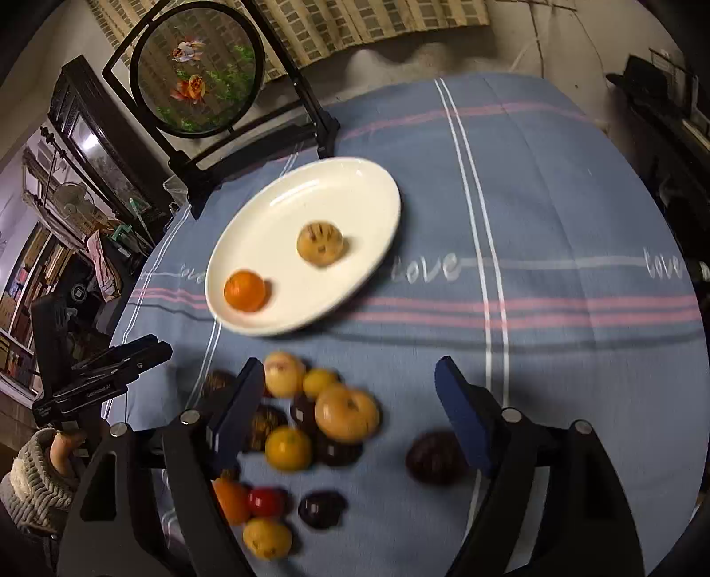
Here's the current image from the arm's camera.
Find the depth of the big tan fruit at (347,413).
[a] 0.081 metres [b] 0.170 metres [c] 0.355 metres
[b]
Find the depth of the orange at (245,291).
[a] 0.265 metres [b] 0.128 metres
[a]
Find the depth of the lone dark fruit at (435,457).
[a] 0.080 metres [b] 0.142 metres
[b]
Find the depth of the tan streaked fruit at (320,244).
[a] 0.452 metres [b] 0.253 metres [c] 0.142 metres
[b]
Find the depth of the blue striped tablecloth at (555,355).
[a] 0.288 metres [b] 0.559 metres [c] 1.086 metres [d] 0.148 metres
[d]
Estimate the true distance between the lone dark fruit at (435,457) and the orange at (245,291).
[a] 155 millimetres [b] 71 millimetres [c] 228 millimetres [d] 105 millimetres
[c]
